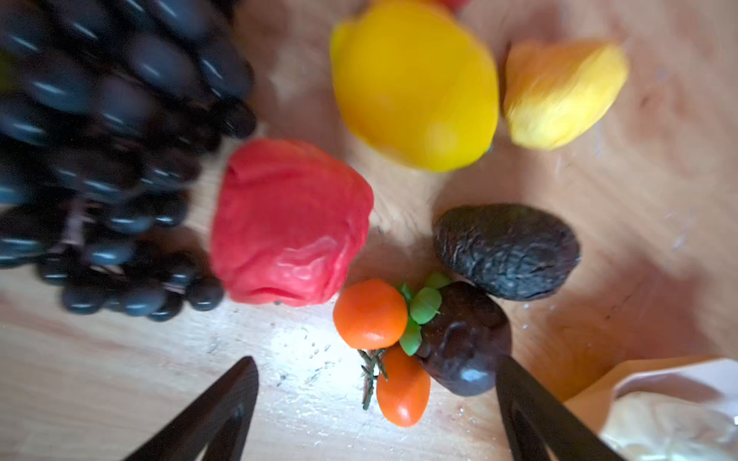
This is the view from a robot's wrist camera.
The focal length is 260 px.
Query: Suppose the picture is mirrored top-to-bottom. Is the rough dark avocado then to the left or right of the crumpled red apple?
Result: right
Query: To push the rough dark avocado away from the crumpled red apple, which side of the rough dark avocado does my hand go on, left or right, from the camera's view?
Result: left
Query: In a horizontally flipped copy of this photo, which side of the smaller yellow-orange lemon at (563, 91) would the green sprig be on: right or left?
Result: right
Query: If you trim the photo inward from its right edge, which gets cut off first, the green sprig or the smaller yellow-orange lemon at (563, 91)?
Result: the smaller yellow-orange lemon
